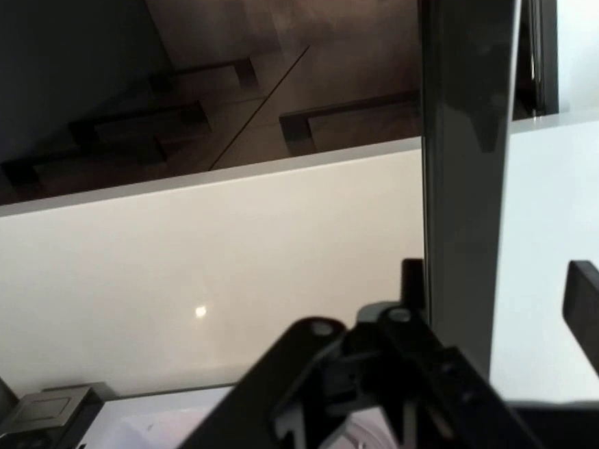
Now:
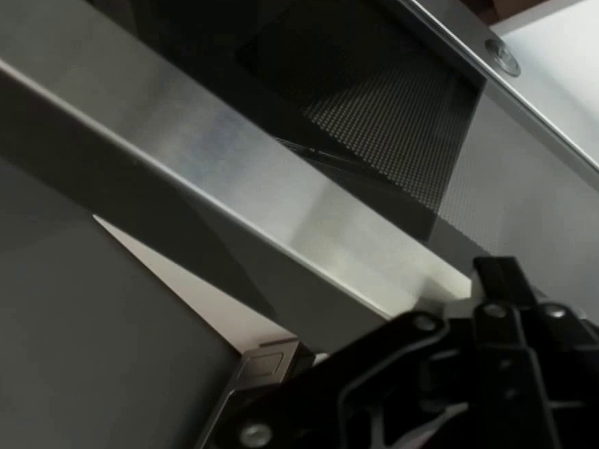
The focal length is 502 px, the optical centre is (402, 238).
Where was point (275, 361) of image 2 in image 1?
[60, 405]
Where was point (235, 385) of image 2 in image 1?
[7, 428]
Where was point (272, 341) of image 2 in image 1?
[59, 387]
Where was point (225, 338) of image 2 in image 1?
[5, 383]
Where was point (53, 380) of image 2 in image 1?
out of view
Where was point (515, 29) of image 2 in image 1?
[316, 169]
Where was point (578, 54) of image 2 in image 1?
[355, 194]
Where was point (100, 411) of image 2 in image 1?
out of view
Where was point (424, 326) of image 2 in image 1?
on the gripper
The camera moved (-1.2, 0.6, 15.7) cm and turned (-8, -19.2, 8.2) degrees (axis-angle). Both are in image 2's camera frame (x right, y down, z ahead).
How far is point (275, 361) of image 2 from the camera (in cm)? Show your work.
Same point in image 1: (60, 405)
Lens distortion: small
Without the rotation = (60, 405) rotated by (8, 19.2, -8.2) degrees = (291, 341)
Parallax in y = 341 - 361 = -20 px
Pixels from centre = 341 - 238 = 103 px
Depth = (focal length × move down - pixels from centre × move ahead) / parallax = (502 × 0.6 - 103 × 15.7) / (-20) = (301.2 - 1617.1) / (-20) = -1315.9 / (-20) = 65.8 cm
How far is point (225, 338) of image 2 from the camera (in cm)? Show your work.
Same point in image 1: (5, 383)
Lens distortion: small
Without the rotation = (5, 383) rotated by (8, 19.2, -8.2) degrees = (249, 326)
Parallax in x = 249 - 225 = 24 px
Pixels from centre = 249 - 402 = -153 px
Depth = (focal length × move right - pixels from centre × move ahead) / parallax = (502 × (-1.2) - (-153) × 15.7) / 24 = (-602.4 - (-2402.1)) / 24 = 1799.7 / 24 = 75.0 cm
